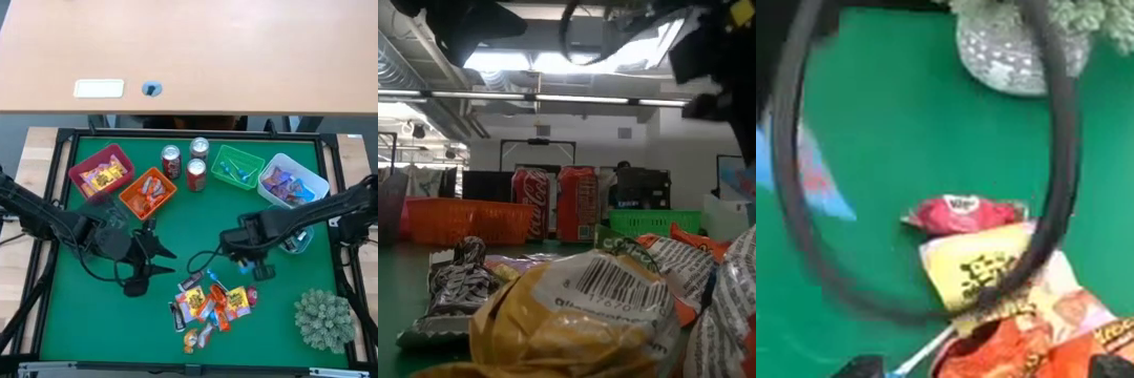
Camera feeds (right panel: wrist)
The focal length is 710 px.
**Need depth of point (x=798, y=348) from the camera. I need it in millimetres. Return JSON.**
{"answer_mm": 320}

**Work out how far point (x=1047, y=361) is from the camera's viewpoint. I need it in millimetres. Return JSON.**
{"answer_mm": 323}

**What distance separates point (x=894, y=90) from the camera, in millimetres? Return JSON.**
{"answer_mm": 488}

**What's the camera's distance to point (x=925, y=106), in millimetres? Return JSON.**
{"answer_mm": 480}

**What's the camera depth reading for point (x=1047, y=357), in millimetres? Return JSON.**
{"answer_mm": 324}

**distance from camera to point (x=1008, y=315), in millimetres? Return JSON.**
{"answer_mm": 329}

